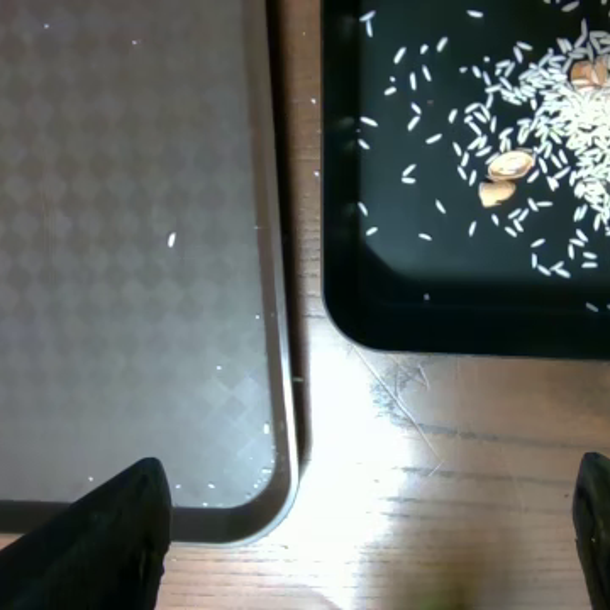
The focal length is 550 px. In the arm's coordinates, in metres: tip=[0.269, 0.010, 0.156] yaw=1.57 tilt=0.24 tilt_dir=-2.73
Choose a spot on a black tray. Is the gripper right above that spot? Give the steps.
Black tray: pixel (443, 295)
Spot straight below the gripper: (397, 302)
Offset right in the image ≈ 0.021 m
Offset up in the image ≈ 0.004 m
Image right, in the arm's axes = (cos(yaw), sin(yaw)) = (cos(1.57), sin(1.57)) = (0.001, 1.000)
Image up, in the arm's axes = (-sin(yaw), cos(yaw)) = (-1.000, 0.001)
Move = offset right × image right + offset up × image up = 0.021 × (0.001, 1.000) + 0.004 × (-1.000, 0.001) = (-0.004, 0.021) m
Goal = tip + move = (0.269, 0.010) + (-0.004, 0.021) = (0.265, 0.031) m
Length of the move = √((-0.004)² + 0.021²) = 0.021 m
Lined up (within 0.02 m)? 0.021 ≥ 0.02, so no
